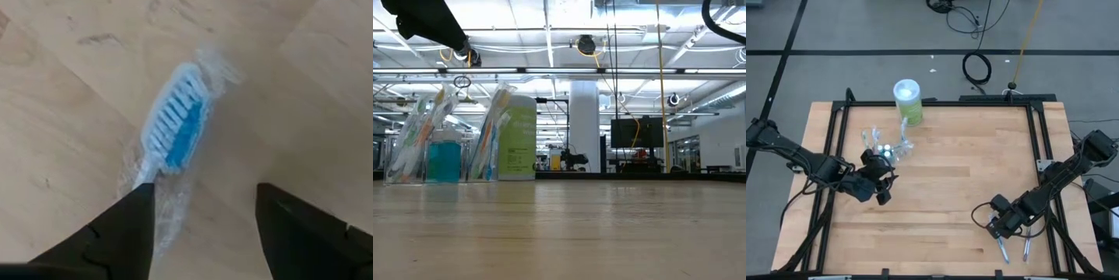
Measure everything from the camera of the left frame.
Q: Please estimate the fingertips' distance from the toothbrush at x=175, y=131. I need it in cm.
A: ~2.4 cm
